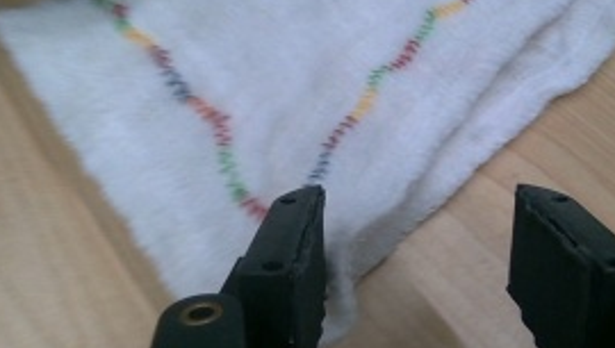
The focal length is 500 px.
distant one of the point at x=99, y=264, the point at x=604, y=112: point at x=604, y=112
the point at x=169, y=117 distance from lens (cm): 13.1
distance the point at x=185, y=142 to the point at x=390, y=10 (cm): 8.1
